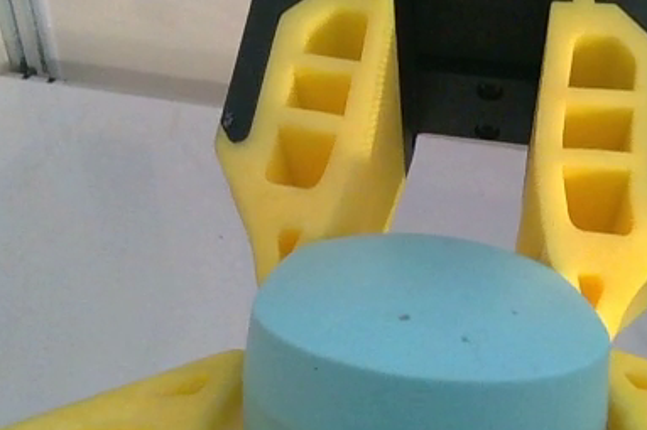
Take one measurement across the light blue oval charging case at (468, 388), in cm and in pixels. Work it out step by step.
Physical size ≈ 3.6 cm
Edges: (244, 388), (607, 388)
Size in pixels = 607 − 244 = 363 px
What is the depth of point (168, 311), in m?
0.463
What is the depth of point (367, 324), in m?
0.066
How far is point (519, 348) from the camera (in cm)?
6.4
